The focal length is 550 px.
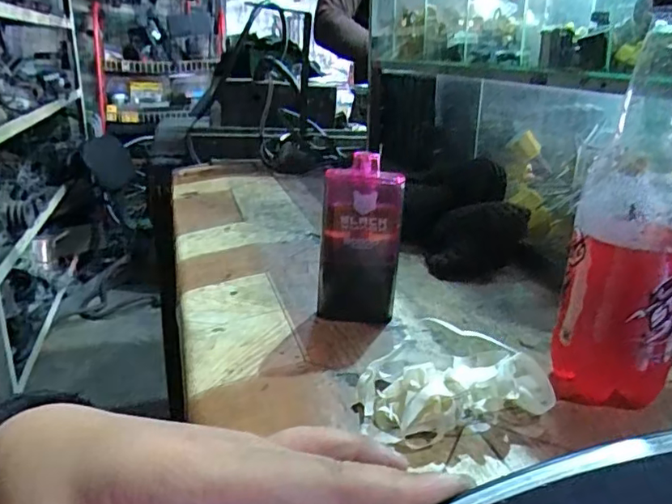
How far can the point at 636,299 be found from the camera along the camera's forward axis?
242 millimetres

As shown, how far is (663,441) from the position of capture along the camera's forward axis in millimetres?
163

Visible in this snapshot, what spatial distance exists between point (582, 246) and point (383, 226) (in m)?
0.11

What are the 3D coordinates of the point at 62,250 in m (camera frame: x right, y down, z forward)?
(-1.148, -0.009, 2.365)

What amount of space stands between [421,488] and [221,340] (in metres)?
0.19

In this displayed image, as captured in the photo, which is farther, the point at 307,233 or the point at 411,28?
the point at 411,28

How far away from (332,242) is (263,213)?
0.789ft

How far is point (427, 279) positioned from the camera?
1.359 ft

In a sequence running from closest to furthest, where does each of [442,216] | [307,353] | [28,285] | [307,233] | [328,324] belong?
1. [307,353]
2. [328,324]
3. [442,216]
4. [307,233]
5. [28,285]

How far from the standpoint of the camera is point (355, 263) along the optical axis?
13.20 inches

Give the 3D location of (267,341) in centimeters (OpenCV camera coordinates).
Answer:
(-3.9, 5.1, 31.8)

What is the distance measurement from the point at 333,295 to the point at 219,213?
10.00 inches

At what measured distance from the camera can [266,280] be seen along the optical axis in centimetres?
39.4

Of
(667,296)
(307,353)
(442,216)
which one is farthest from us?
(442,216)

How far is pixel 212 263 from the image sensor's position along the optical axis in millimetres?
439

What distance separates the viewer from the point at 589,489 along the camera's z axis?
0.16 metres

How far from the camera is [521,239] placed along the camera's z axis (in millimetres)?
436

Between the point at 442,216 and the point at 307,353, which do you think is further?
the point at 442,216

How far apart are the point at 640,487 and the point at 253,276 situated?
0.29m

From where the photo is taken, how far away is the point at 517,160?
22.10 inches

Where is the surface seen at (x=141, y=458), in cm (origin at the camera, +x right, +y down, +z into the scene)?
(-5.4, 5.7, 15.7)

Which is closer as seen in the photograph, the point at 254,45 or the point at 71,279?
the point at 254,45

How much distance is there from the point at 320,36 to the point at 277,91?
826mm
